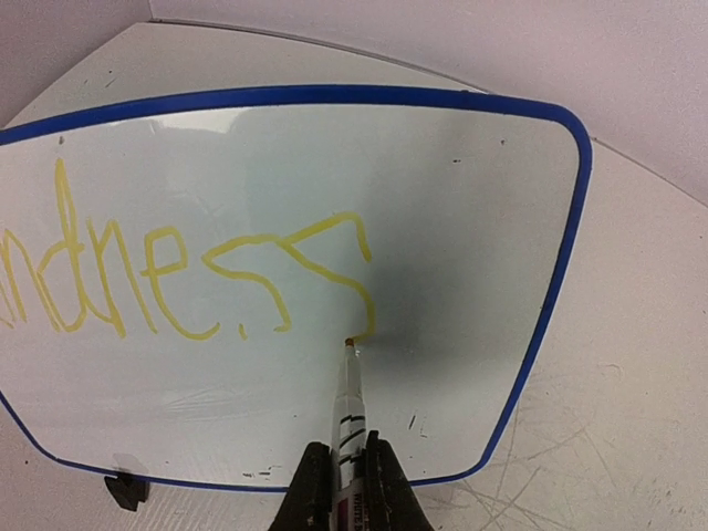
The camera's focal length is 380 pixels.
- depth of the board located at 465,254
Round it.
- Roughly 0.12 metres.
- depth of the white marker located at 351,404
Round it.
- Roughly 0.11 metres.
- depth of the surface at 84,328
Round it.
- Roughly 0.13 metres.
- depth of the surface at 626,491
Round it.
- Roughly 0.21 metres.
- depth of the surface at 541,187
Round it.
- Roughly 0.11 metres.
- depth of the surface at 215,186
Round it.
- Roughly 0.11 metres.
